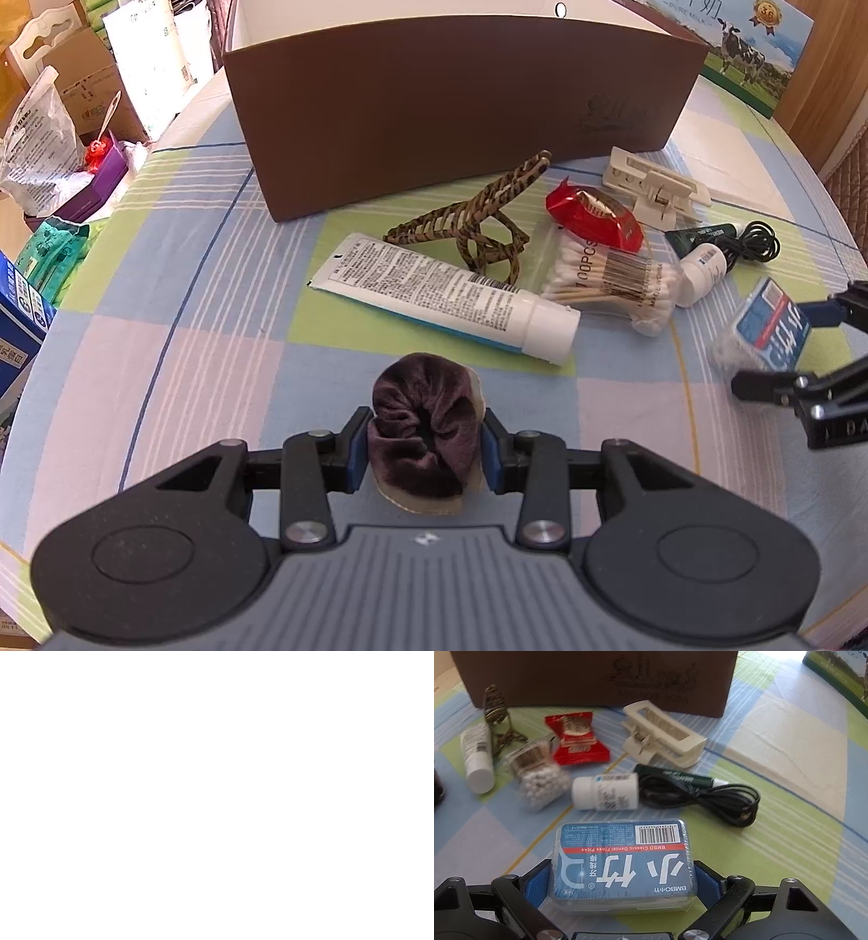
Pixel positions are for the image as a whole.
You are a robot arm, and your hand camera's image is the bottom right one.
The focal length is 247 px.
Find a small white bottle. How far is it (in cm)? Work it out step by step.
Location: (607, 794)
Edges: (571, 793), (639, 791)
Span in the image = √((639 - 571)² + (793 - 791)²) = 68 px
Physical span ≈ 5.1 cm
Depth = focal length · physical span / span in the image = 247 · 5.1 / 68 = 18.5 cm
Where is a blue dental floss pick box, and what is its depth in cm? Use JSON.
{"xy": [623, 860], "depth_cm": 10.9}
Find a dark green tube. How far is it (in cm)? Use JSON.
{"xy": [673, 777], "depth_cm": 18.1}
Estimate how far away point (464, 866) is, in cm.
17.4
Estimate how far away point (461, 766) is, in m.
0.24
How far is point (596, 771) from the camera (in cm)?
21.5
